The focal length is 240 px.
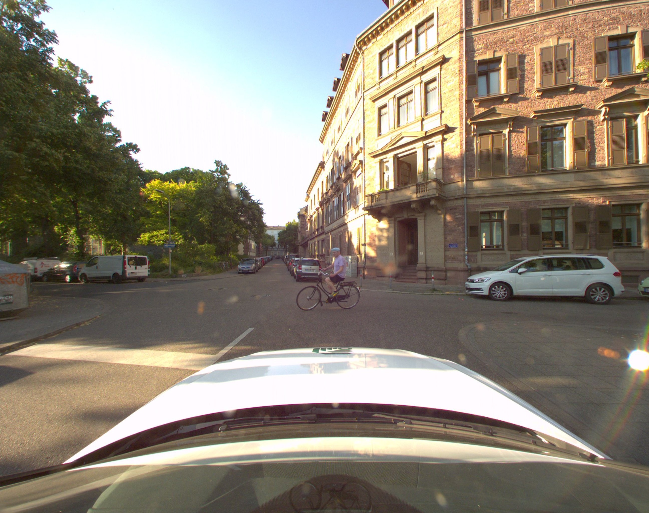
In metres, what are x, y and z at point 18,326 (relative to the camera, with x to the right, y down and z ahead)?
(-7.17, 1.62, 5.61)

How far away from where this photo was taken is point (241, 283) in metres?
14.6

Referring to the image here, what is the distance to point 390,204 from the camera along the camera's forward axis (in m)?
14.4

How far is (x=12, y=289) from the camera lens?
21.0ft

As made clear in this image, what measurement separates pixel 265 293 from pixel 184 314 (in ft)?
13.3

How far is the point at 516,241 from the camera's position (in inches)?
471

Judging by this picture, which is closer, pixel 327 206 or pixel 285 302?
pixel 285 302

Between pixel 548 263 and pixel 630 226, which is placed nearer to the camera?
pixel 548 263

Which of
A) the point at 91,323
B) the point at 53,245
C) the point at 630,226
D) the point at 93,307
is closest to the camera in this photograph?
the point at 91,323

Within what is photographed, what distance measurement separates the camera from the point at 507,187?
477 inches

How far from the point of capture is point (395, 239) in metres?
15.4

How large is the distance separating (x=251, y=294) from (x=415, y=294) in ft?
22.8

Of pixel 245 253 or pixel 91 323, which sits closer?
pixel 91 323

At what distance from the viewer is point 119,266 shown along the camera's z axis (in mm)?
16536

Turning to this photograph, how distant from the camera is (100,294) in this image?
1125 cm

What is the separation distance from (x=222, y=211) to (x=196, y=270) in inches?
549

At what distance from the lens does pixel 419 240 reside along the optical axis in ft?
46.4

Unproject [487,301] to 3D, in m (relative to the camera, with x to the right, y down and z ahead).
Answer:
(5.56, 1.60, 8.50)

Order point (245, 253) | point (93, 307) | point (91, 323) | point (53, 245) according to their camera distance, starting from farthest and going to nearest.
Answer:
point (245, 253)
point (53, 245)
point (93, 307)
point (91, 323)

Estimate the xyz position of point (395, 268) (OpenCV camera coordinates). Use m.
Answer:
(4.14, 0.80, 15.22)

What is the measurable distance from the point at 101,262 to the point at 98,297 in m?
8.87

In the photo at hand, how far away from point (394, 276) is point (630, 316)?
9.80 m

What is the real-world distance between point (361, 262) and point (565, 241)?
11.2 metres
